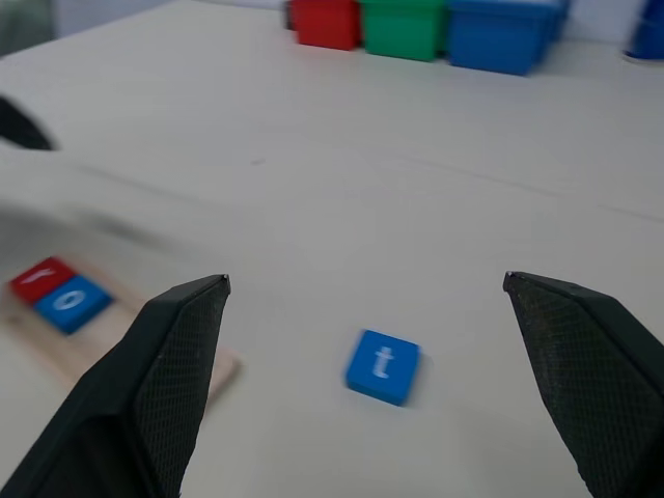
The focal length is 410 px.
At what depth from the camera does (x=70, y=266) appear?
0.787 ft

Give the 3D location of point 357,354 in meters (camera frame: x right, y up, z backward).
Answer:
(0.015, -0.051, -0.199)

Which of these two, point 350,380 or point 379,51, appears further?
point 379,51

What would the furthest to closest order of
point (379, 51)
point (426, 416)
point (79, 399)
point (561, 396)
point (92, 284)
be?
point (379, 51), point (92, 284), point (426, 416), point (561, 396), point (79, 399)

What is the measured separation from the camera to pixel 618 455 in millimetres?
64

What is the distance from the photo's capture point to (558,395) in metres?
0.081

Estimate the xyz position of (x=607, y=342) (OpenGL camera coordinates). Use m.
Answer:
(0.046, -0.016, -0.067)

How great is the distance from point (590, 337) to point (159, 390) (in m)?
0.073

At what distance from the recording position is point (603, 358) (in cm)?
6.8

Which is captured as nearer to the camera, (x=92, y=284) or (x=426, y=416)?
(x=426, y=416)

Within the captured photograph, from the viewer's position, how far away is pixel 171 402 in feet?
0.220

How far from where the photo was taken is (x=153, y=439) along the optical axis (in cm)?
6.2

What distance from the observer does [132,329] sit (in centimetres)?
7.1

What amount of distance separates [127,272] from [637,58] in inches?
23.28

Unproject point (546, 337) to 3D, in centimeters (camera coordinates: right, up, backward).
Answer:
(4.7, -1.9, -8.6)

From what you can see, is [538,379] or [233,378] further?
[233,378]

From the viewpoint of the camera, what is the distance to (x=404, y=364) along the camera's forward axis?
19.5 centimetres

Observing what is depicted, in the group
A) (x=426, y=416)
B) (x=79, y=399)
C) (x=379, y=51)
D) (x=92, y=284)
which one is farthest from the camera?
(x=379, y=51)

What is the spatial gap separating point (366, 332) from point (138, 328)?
0.490 feet

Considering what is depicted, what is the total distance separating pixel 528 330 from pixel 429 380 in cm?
10.9

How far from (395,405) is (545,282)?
11.9 cm

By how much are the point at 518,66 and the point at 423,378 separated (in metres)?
0.412

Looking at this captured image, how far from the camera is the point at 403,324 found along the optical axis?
0.216 m
